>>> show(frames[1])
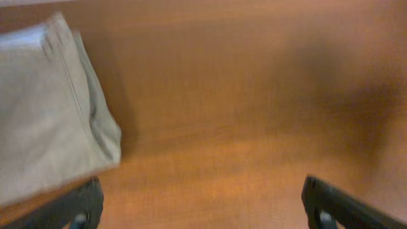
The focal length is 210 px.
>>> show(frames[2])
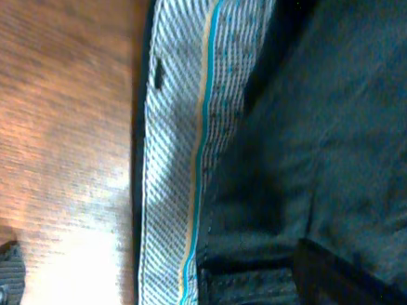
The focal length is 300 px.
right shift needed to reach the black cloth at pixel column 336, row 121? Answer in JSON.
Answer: {"answer": true}
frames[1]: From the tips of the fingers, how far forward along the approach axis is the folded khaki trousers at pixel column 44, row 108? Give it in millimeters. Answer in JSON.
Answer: {"answer_mm": 174}
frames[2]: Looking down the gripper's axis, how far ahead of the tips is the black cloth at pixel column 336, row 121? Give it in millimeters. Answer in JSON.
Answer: {"answer_mm": 44}
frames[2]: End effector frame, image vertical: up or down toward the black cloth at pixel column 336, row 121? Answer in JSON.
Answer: {"answer": "up"}
